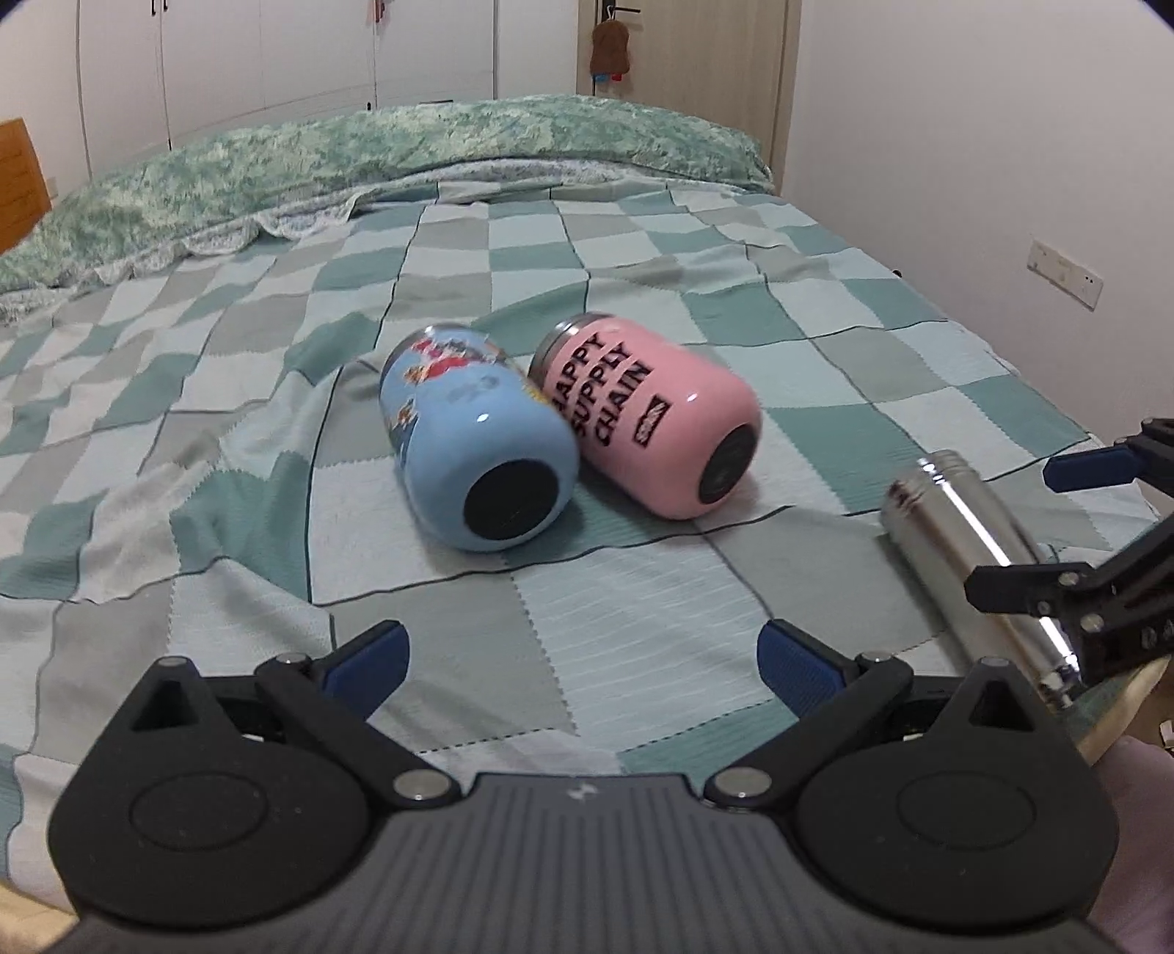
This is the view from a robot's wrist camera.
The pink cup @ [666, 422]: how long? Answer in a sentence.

It's about 13.0 cm long.

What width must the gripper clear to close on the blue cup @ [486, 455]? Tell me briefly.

Looks like 7.6 cm.

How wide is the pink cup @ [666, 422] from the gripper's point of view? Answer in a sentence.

I'd put it at 7.5 cm.

